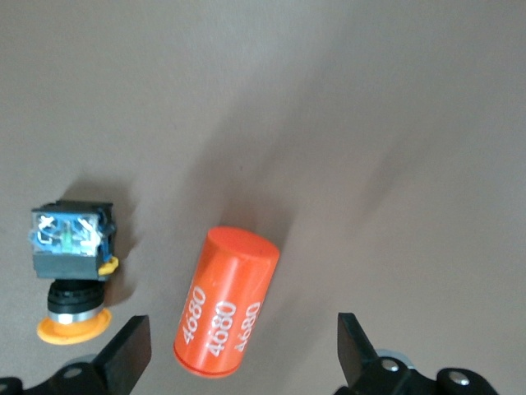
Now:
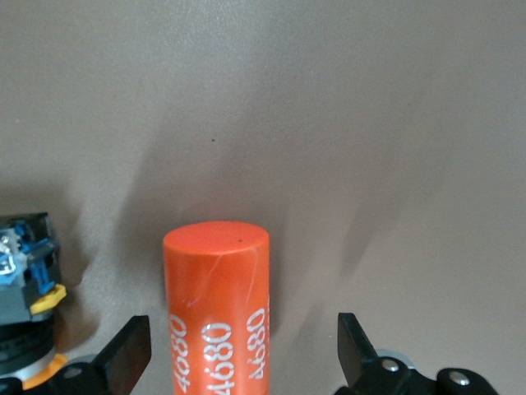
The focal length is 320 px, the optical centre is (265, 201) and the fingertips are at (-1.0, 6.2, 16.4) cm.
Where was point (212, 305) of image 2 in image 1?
[229, 290]
